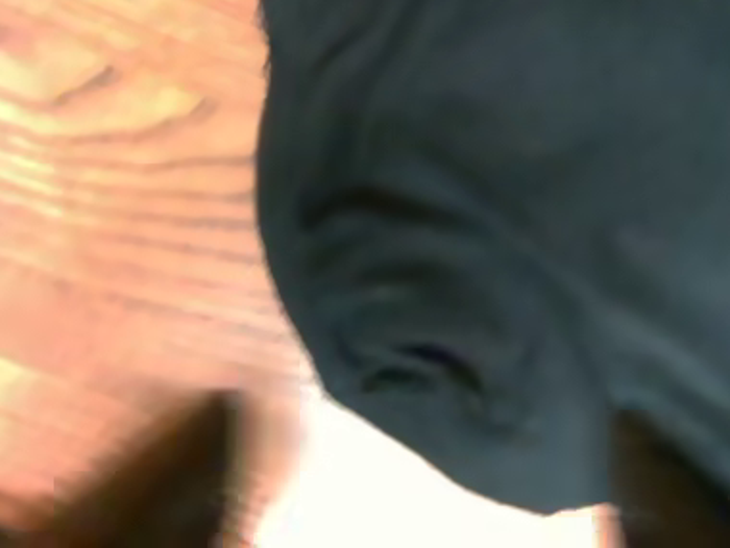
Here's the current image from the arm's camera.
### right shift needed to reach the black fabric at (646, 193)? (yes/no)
Yes.

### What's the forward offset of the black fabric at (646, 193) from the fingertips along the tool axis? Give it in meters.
0.095 meters.

